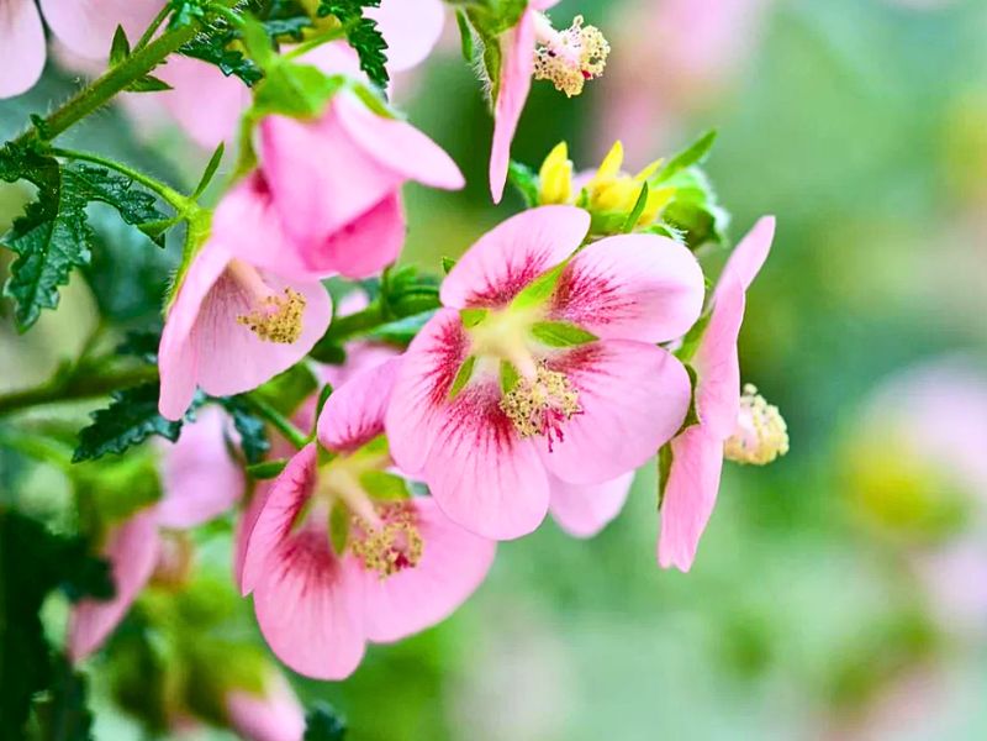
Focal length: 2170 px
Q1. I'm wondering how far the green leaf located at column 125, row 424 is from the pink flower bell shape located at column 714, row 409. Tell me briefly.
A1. It comes to 6.1 cm.

